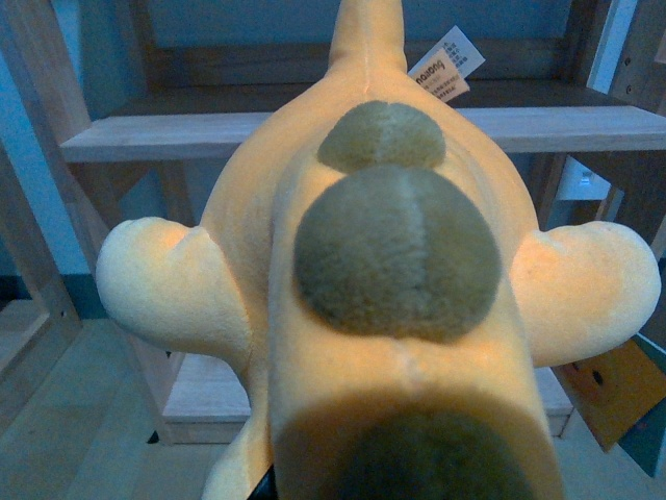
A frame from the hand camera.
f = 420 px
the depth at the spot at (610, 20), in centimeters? That's 56.4cm.
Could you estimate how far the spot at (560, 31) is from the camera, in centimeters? It's roughly 62.7cm from the lens.
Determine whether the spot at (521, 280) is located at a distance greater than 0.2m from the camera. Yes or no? no
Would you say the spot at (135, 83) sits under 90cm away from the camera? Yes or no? yes
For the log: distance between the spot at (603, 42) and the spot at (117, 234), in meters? My estimate is 0.687m.
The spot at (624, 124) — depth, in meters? Depth: 0.415m.
